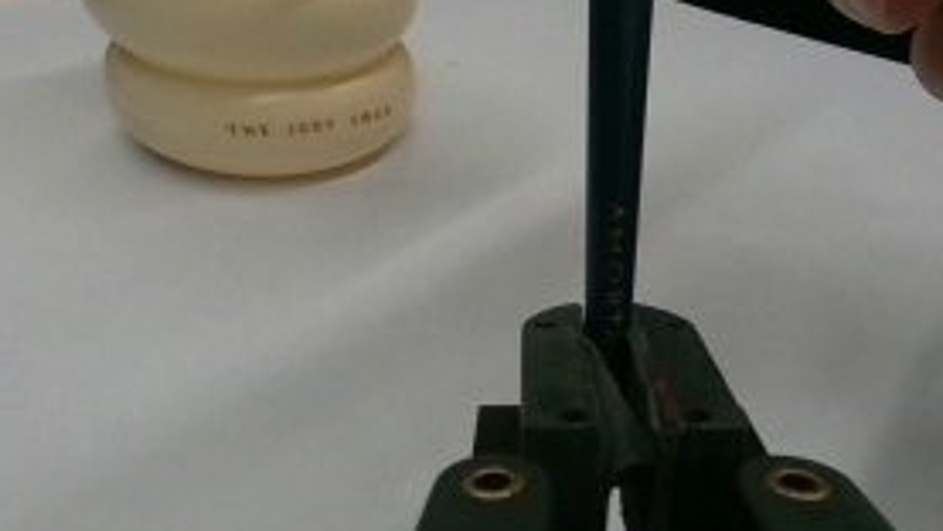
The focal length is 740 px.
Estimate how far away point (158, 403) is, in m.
0.164
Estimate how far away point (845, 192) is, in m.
0.289
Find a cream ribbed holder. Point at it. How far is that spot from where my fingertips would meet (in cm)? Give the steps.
Where the fingertips would meet: pixel (592, 383), depth ≈ 11.4 cm
Cream ribbed holder: pixel (253, 15), depth ≈ 20.2 cm
Forward = object depth - fingertip depth = 20.2 - 11.4 = 8.8 cm
Right of the fingertips ≈ -8.5 cm
Down from the fingertips ≈ -9.5 cm
Distance = √(forward² + right² + down²) = √(8.8² + (-8.5)² + (-9.5)²) = 15.5 cm
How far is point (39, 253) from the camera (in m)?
0.200
